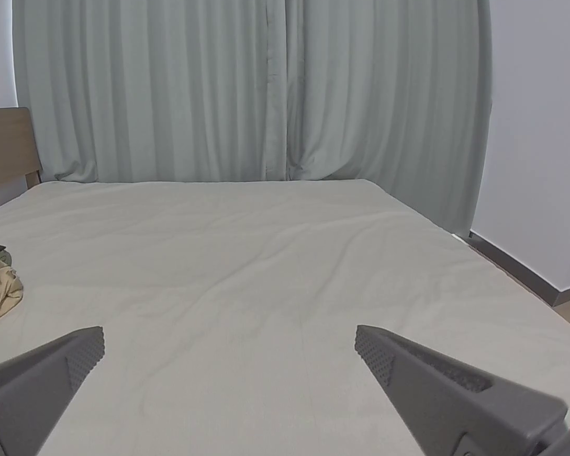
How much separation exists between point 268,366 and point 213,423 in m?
0.122

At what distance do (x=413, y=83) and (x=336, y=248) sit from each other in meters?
1.141

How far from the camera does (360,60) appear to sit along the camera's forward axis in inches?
48.78

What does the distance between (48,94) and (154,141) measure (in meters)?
0.683

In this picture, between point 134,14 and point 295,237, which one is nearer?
point 295,237

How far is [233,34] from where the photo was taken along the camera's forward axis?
1125 mm

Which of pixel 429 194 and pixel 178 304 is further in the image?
pixel 429 194

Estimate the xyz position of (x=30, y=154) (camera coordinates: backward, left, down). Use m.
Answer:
(-1.073, 1.426, -0.390)

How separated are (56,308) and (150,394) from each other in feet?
1.016

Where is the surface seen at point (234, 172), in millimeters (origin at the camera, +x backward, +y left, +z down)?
(-1464, 274, -304)

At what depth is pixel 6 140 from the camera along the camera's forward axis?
88.3 cm

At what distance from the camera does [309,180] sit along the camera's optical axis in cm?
146.9

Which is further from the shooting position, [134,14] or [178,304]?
[134,14]

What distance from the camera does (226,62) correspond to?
1.189 metres

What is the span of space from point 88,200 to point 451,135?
1.976 meters

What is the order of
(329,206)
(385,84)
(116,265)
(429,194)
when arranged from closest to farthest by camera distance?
(116,265)
(329,206)
(385,84)
(429,194)

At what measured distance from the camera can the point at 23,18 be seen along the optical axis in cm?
75.9

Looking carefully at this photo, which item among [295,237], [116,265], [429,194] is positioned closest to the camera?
[116,265]

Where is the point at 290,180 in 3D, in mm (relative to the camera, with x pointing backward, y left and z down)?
(-1451, -34, -251)

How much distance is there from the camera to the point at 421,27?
1199 millimetres

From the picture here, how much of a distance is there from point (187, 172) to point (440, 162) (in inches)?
58.22

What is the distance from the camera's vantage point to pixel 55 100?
1035mm

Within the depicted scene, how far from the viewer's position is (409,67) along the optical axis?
4.231 ft
